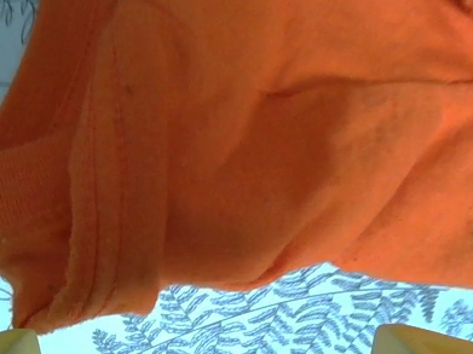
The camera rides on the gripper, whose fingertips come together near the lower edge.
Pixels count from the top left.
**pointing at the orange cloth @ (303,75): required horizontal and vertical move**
right 3.0 cm; up 3.7 cm

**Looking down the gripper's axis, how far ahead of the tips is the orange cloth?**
7.3 cm

